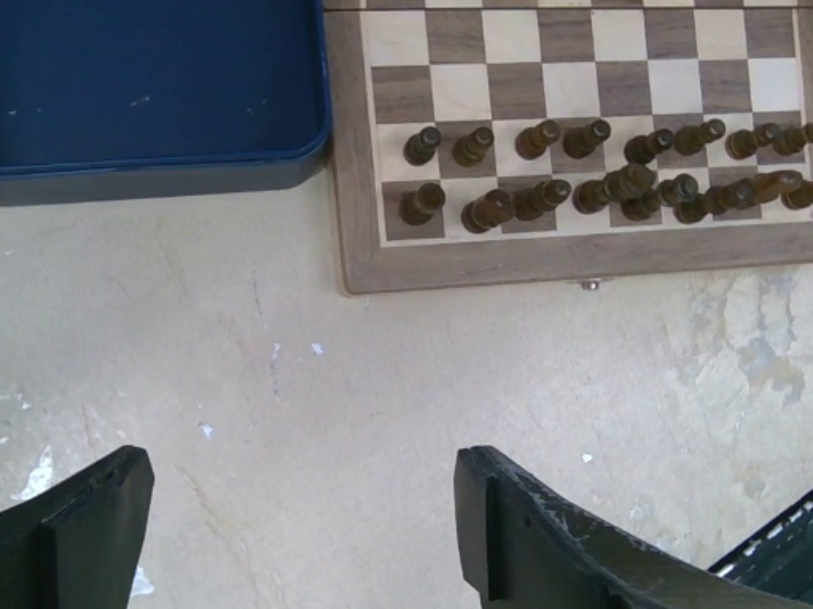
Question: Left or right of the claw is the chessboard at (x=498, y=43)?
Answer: right

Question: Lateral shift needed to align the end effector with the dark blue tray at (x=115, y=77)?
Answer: left by 11.1 centimetres

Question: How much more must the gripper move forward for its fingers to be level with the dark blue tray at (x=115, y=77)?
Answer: 25.5 centimetres

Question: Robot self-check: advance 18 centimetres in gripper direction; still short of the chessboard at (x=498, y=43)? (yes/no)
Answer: yes

